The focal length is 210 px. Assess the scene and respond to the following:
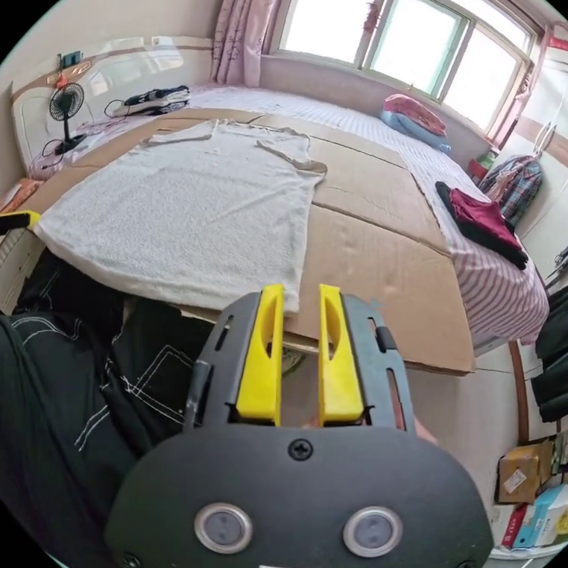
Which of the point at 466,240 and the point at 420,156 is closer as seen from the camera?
the point at 466,240

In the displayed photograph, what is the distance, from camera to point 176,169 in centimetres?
55.2

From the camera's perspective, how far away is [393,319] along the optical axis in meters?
0.361

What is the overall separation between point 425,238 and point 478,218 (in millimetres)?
514

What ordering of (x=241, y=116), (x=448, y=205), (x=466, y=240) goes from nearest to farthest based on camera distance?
(x=466, y=240), (x=448, y=205), (x=241, y=116)

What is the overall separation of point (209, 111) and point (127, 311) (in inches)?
57.70

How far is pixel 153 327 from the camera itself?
33.2cm

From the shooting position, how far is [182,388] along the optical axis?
0.310 meters

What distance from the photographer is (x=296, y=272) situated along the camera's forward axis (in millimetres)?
376

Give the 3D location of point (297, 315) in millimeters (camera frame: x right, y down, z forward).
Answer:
(21, 51, 338)

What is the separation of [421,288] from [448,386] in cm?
129.4

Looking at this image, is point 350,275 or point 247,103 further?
point 247,103

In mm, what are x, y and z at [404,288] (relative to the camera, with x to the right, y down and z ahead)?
(261, 7, 409)

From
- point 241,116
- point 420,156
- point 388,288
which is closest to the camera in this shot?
point 388,288

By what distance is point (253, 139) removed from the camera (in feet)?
2.535

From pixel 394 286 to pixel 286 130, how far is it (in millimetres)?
948

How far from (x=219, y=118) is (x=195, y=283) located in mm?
1210

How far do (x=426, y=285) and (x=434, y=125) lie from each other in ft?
9.144

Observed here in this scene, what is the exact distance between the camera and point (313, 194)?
0.548 metres

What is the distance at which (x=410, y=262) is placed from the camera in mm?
461

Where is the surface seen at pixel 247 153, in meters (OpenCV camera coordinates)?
(-0.136, -0.467, 0.668)

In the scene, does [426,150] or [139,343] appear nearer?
[139,343]

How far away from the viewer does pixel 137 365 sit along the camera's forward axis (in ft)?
0.956
